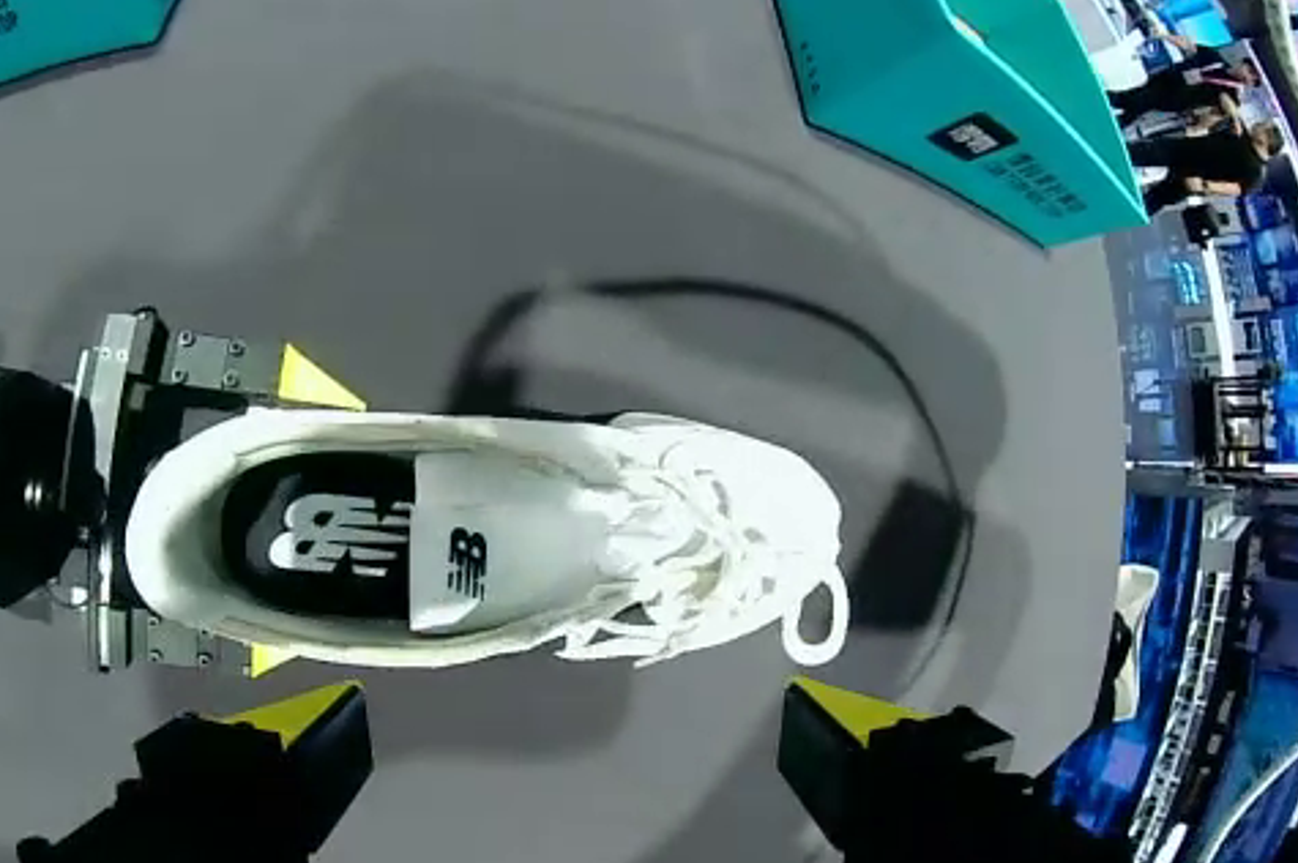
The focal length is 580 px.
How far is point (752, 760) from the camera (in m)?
0.312
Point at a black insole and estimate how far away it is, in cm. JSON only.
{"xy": [318, 525], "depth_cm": 19.5}
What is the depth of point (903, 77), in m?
0.238
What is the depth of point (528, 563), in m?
0.171
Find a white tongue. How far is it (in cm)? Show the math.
Location: (512, 536)
Endpoints: (509, 460), (509, 621)
Size in pixels = 621 - 460 = 161 px
Real size: about 4.8 cm
Depth = focal length * real size / size in pixels = 580 * 4.8 / 161 = 17.3 cm
